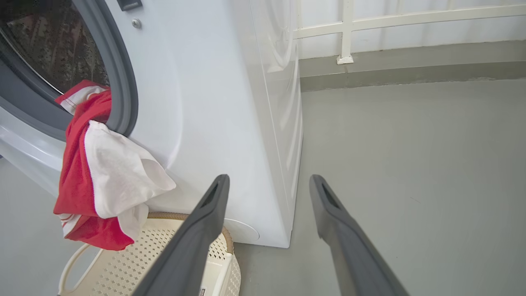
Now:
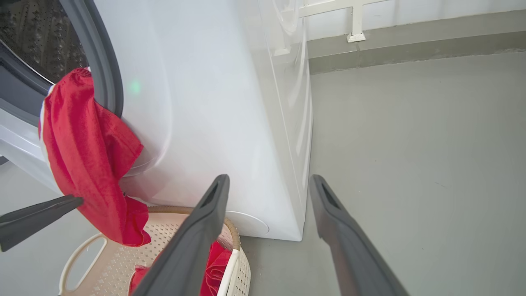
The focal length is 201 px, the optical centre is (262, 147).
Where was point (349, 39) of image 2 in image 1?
[338, 61]
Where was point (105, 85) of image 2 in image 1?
[123, 104]
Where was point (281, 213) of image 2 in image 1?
[271, 220]
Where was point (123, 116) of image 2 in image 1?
[135, 129]
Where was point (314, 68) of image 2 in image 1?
[305, 86]
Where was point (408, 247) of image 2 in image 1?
[384, 255]
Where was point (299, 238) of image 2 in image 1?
[286, 245]
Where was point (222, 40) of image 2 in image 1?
[231, 80]
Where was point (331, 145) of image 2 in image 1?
[319, 159]
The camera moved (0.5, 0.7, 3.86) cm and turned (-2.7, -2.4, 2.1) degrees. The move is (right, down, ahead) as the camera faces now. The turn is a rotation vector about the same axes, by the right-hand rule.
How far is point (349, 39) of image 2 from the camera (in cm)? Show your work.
Same point in image 1: (338, 61)
Lens distortion: small
Corrected for the turn = (338, 61) rotated by (2.7, 2.4, -2.1) degrees = (346, 45)
Disparity in y = 45 − 39 = 6 px, too small to triangulate
Estimated depth ≈ 83.9 cm
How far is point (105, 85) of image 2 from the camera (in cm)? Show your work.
Same point in image 1: (123, 104)
Lens distortion: small
Corrected for the turn = (123, 104) rotated by (2.7, 2.4, -2.1) degrees = (132, 100)
Disparity in x = 132 − 105 = 27 px
Pixels from centre = 132 − 262 = -130 px
Depth = (focal length × move right − pixels from centre × move ahead) ÷ disparity = (201 × 0.5 − (-130) × 3.86) ÷ 27 = (100.5 − (-501.8)) ÷ 27 = 602.3 ÷ 27 = 22.3 cm
